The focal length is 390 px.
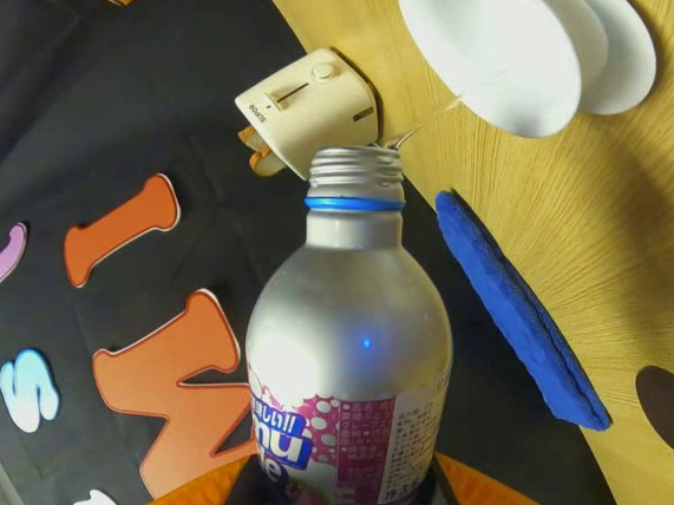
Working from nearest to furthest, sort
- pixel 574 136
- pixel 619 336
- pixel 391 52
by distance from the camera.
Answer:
pixel 574 136, pixel 619 336, pixel 391 52

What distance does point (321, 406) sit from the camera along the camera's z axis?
0.078 metres

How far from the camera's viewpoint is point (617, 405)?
21.0 cm

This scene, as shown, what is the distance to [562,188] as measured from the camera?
0.580ft

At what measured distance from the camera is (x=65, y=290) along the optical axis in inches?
22.09

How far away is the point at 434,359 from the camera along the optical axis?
0.086 m

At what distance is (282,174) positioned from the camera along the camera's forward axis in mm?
568

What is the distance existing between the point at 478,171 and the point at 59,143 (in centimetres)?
77.8

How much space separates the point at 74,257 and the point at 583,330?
74.8 cm

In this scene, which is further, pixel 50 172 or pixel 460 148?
pixel 50 172

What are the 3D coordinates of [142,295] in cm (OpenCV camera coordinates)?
(-29.8, 6.5, 52.2)

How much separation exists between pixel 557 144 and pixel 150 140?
0.668 metres

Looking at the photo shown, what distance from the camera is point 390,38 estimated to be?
0.822 feet

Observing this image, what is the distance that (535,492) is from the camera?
1.039 ft

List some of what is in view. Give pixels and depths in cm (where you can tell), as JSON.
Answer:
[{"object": "round dark coaster", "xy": [673, 412]}, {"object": "water bottle", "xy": [349, 349]}, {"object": "teacup", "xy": [491, 35]}, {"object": "folded blue cloth", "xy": [512, 308], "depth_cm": 31.6}]

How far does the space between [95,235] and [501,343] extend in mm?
672

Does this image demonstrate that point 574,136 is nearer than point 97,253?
Yes

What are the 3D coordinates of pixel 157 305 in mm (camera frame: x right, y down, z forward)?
(-264, 80, 507)
